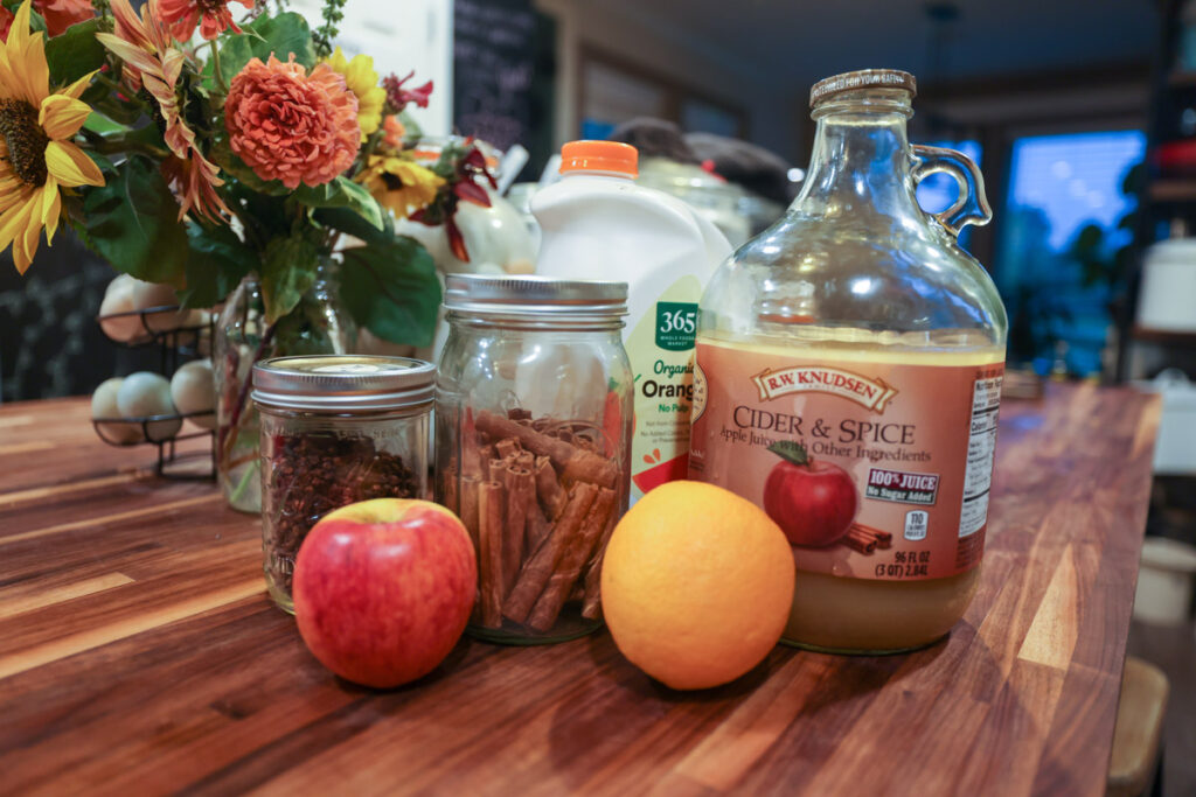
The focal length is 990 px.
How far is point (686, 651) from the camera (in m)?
0.409
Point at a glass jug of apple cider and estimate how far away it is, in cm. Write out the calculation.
Pixel: (857, 380)
Endpoints: (853, 74), (867, 652)
Span in pixels = √((867 − 853)² + (652 − 74)²) = 578 px
Physical span ≈ 26.7 cm
Depth = focal length × physical span ÷ span in pixels = 990 × 26.7 ÷ 578 = 45.7 cm
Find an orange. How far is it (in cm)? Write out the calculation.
Pixel: (695, 585)
Endpoints: (695, 687), (697, 482)
Span in pixels = √((697 − 695)² + (687 − 482)²) = 205 px
Physical span ≈ 8.7 cm
Depth = focal length × physical span ÷ span in pixels = 990 × 8.7 ÷ 205 = 42.0 cm
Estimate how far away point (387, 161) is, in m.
0.636
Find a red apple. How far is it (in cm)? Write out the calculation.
Pixel: (386, 589)
Endpoints: (333, 670), (438, 505)
Span in pixels = √((438 − 333)² + (670 − 505)²) = 196 px
Physical span ≈ 8.1 cm
Depth = focal length × physical span ÷ span in pixels = 990 × 8.1 ÷ 196 = 40.9 cm
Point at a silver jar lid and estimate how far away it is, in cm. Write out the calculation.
Pixel: (534, 295)
Endpoints: (445, 291), (625, 300)
Span in pixels = √((625 − 445)² + (300 − 291)²) = 180 px
Physical span ≈ 8.2 cm
Depth = focal length × physical span ÷ span in pixels = 990 × 8.2 ÷ 180 = 45.1 cm
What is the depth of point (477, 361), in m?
0.482
